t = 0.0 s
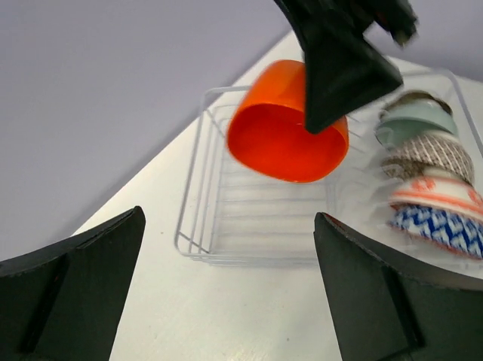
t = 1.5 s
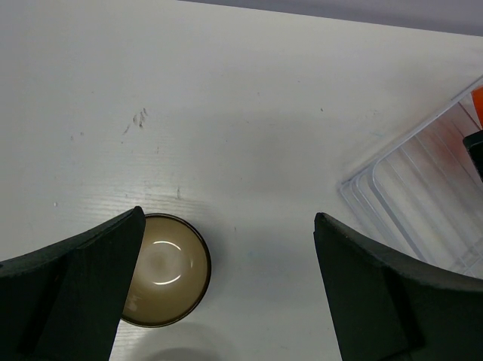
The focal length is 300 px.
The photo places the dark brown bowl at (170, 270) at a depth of 14 in.
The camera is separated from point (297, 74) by 16 in.
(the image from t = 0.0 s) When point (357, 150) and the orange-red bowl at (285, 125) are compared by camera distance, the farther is point (357, 150).
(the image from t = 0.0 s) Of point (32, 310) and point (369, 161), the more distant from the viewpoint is point (369, 161).
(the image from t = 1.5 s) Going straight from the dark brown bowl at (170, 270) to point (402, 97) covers 16 in.
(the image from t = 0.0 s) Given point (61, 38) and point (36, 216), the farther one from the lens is point (36, 216).
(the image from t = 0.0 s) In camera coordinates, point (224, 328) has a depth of 17 in.
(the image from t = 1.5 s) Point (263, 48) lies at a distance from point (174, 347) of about 16 in.
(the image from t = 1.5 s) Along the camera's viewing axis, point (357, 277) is 4 in out.
